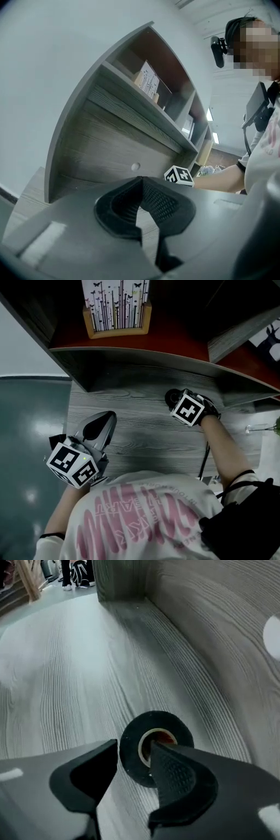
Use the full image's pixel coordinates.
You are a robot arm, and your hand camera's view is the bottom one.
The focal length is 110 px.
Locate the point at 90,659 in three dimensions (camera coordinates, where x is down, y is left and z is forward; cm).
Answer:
(-5.9, 7.4, 14.9)

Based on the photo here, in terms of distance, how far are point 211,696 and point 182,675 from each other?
0.165ft

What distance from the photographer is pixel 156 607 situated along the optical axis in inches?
8.15

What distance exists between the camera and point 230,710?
138mm

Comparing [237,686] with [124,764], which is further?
[237,686]

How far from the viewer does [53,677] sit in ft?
0.45

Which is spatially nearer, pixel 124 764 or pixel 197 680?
pixel 124 764

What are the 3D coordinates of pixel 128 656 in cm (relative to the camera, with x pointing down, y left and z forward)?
(-6.3, 1.7, 15.4)

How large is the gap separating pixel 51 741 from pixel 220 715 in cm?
21.7

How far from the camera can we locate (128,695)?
0.14m

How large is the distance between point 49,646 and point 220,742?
30.6 cm

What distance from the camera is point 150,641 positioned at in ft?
0.55

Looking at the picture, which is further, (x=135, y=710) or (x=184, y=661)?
(x=184, y=661)

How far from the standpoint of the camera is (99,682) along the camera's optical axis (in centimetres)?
13.8

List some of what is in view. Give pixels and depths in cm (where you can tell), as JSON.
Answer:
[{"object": "black tape roll", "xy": [131, 740], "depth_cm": 10.9}, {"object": "back panel", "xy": [224, 590]}]

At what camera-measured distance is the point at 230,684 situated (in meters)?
0.14

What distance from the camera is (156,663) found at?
15.4 cm

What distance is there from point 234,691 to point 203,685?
49mm
